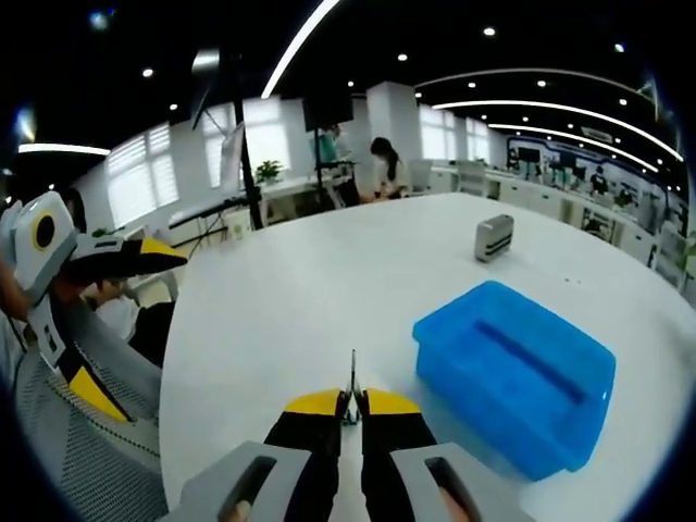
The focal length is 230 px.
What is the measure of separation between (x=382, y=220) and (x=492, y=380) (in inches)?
20.11

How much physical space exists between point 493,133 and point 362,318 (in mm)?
7506

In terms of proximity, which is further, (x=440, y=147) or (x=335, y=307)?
(x=440, y=147)

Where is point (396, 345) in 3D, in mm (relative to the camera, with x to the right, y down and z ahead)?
(45, 66, 221)

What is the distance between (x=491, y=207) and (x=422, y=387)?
82.0cm

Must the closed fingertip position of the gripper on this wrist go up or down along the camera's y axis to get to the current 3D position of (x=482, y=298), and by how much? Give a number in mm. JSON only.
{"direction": "up", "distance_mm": 42}

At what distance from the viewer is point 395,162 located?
1997 mm

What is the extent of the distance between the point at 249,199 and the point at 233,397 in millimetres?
778

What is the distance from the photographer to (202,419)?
0.146 metres

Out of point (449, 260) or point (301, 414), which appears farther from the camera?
point (449, 260)

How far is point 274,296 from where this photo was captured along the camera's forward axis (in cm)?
31.9

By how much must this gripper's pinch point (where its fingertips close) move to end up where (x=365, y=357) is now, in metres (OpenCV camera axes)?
(0.010, 0.013, 0.085)

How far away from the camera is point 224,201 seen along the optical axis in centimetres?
58.7

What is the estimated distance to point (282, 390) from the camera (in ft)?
0.595

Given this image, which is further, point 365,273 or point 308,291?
point 365,273

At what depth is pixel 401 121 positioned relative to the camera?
3.411 metres

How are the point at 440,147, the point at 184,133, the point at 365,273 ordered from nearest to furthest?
the point at 365,273, the point at 184,133, the point at 440,147

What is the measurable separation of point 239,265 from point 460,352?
1.364 feet

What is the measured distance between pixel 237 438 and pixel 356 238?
1.412ft

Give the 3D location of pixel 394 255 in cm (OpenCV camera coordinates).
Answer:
(7.7, -4.3, 40.4)

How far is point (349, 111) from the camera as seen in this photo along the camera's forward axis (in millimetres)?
1433

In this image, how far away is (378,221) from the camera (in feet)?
1.970

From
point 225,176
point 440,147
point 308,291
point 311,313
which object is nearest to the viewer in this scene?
point 311,313

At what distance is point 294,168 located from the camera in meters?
3.993

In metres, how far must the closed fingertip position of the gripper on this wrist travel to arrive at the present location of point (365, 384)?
0.066

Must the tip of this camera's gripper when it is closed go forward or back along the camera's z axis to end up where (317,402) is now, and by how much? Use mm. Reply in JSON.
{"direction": "back", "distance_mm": 38}

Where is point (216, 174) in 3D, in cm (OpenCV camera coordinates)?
(-247.9, -193.5, 341.4)
